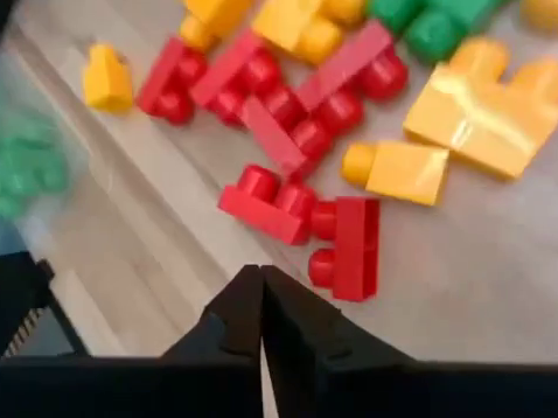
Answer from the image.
Horizontal side of the yellow block at (490, 120) where the fingertips appear: left
In image coordinates, the gripper lies on the following side of the green block at (433, 35): left.
From the camera's view, the red block at (273, 208) is located, with respect to the hand, on the right.
The way the yellow block at (490, 120) must go, vertically in the frame, to land at the green block at (433, 35) is up.
